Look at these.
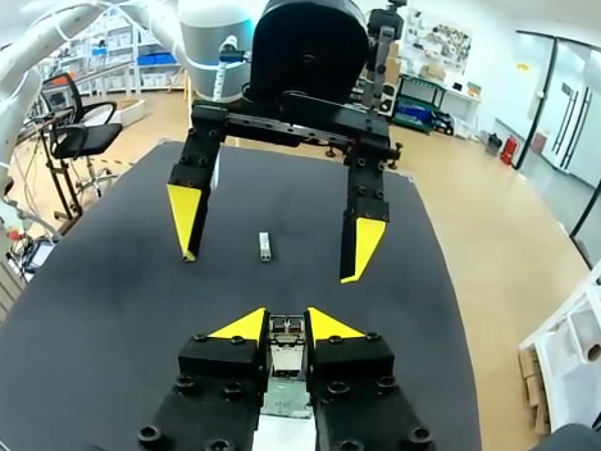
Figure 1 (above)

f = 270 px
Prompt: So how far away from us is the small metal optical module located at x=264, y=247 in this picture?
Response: That's 400 millimetres.

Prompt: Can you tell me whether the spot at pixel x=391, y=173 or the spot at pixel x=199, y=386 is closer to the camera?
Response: The closer one is the spot at pixel x=199, y=386.

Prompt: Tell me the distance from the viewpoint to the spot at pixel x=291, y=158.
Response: Roughly 636 millimetres from the viewpoint.

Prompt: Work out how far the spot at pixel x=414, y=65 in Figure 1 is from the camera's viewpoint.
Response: Looks like 3264 millimetres.

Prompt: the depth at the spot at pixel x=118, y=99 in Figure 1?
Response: Looks like 2947 millimetres.

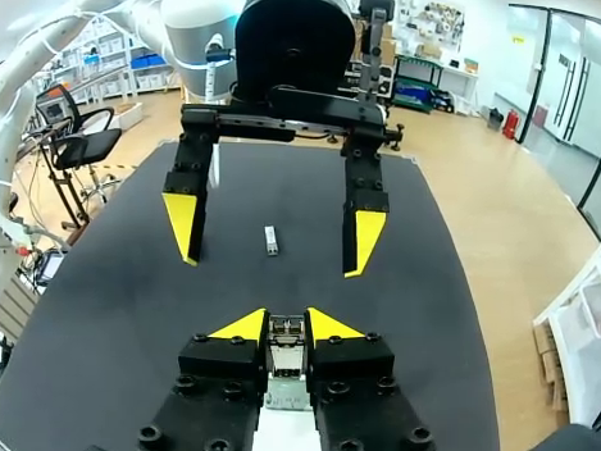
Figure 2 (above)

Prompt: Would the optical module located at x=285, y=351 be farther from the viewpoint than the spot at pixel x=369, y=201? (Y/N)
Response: N

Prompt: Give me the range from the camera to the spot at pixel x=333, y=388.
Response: I'd say 67 millimetres.

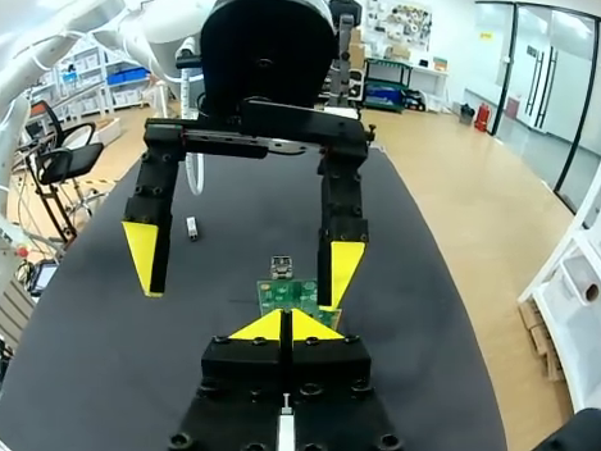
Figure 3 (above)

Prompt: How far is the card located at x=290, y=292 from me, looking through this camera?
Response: Depth: 198 millimetres.

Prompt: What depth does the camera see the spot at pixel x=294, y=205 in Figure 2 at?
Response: Estimated at 479 millimetres.

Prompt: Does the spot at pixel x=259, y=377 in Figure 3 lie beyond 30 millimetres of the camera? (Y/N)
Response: Y

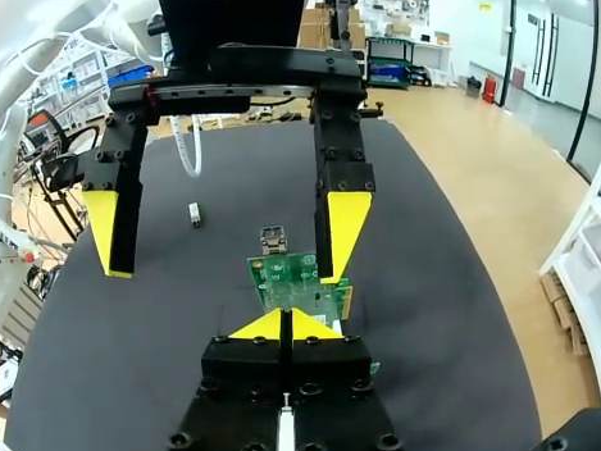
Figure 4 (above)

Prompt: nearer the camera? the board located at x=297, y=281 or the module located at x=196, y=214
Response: It looks like the board is nearer.

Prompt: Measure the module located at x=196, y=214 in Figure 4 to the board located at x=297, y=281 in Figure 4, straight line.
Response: Looks like 291 millimetres.

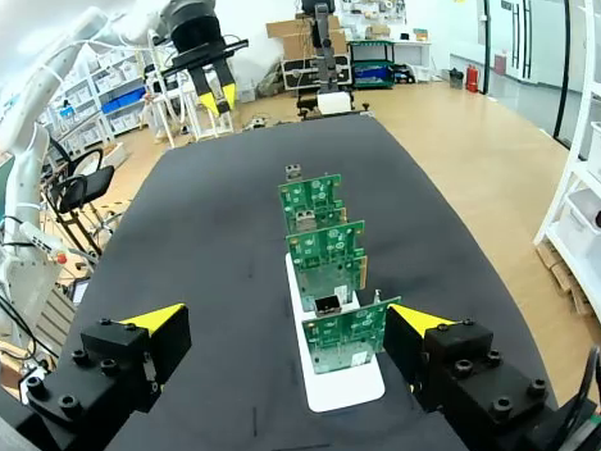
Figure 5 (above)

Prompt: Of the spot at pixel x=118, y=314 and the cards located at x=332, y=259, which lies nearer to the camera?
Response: It looks like the cards located at x=332, y=259 is nearer.

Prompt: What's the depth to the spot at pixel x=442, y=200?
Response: I'd say 433 millimetres.

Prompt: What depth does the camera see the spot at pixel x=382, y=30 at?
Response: I'd estimate 3303 millimetres.

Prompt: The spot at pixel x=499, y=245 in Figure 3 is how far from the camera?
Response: 1451 millimetres.

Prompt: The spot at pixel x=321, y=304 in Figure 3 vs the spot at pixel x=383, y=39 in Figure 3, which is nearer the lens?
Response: The spot at pixel x=321, y=304 in Figure 3, by the look of it.

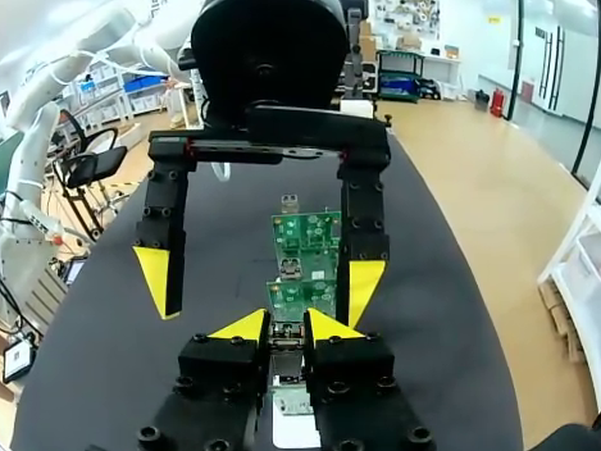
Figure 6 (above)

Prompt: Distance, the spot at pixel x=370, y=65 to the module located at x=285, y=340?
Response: Around 3678 millimetres.

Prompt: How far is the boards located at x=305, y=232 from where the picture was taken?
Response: It's 255 millimetres away.

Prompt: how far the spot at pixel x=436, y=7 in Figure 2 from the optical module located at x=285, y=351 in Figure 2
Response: Roughly 4565 millimetres in a straight line.

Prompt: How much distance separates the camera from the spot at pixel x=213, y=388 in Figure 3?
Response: Looks like 65 millimetres.

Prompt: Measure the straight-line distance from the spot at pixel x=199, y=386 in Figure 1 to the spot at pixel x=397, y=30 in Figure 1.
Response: Close to 2482 millimetres.

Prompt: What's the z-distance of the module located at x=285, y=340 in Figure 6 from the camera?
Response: 106 millimetres from the camera.

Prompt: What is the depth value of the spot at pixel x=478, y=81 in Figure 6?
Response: It's roughly 3383 millimetres from the lens.

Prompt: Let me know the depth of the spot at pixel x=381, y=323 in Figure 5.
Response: I'd estimate 176 millimetres.

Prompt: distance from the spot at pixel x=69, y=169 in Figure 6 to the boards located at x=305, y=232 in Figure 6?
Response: The distance is about 1761 millimetres.

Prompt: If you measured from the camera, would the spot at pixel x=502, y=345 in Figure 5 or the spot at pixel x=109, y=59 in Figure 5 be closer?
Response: The spot at pixel x=502, y=345 in Figure 5 is nearer.

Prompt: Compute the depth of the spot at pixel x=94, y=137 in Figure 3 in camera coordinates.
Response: I'd say 2243 millimetres.

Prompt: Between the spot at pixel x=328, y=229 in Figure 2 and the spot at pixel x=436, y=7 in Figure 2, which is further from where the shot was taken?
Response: My answer is the spot at pixel x=436, y=7 in Figure 2.

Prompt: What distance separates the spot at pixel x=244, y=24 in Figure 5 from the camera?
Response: Somewhere near 2928 millimetres.

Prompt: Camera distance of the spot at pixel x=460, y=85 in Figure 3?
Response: It's roughly 3538 millimetres from the lens.

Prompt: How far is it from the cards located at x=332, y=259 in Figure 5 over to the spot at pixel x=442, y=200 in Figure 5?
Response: 305 millimetres or so.

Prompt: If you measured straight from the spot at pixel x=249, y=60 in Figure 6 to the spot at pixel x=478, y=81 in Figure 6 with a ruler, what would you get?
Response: About 5069 millimetres, straight-line.

